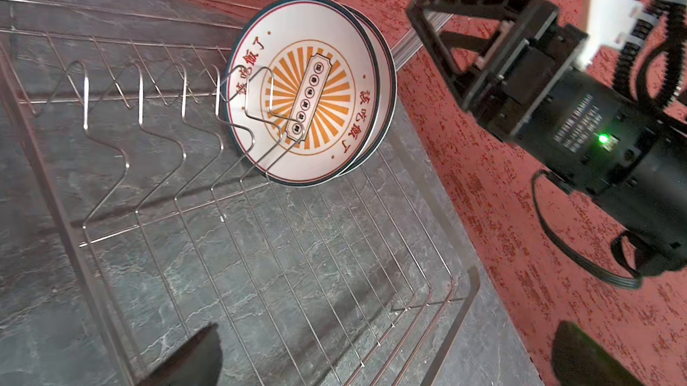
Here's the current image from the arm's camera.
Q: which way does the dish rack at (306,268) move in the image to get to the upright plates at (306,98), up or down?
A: up
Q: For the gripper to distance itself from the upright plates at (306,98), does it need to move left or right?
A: right
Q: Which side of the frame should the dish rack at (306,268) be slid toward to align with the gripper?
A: right
